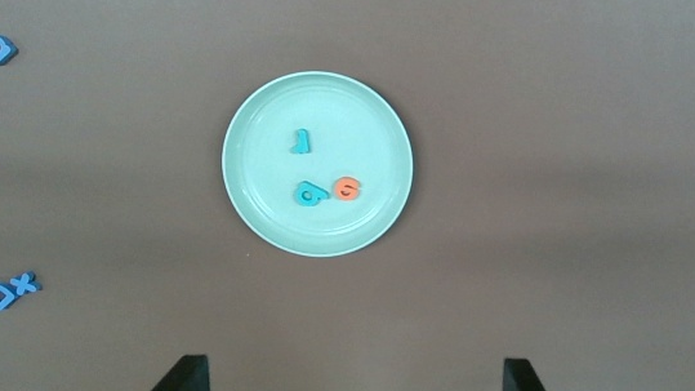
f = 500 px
With respect to the gripper tips, the lateral displacement of the green plate at x=264, y=187 is 5.0 in to the left.
Counting only the direction the gripper points, the green plate at x=264, y=187 is ahead of the jaw tips by 15.2 in.
From the wrist cam's viewpoint, getting the tool on the green plate at x=264, y=187 means going up.
